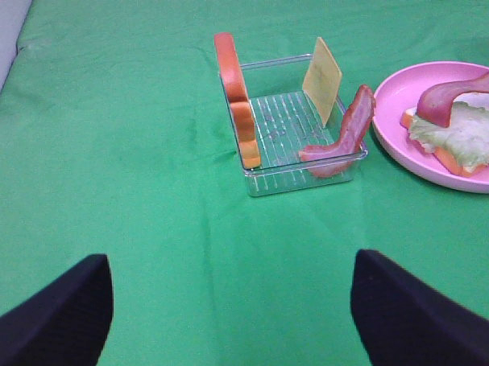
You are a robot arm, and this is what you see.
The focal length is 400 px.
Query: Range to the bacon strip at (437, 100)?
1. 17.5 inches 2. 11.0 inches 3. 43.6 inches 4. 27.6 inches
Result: 1
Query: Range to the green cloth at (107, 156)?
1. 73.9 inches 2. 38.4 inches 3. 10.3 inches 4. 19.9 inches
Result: 4
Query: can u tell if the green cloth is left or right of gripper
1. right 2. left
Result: 2
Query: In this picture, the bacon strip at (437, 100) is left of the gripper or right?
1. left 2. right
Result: 2
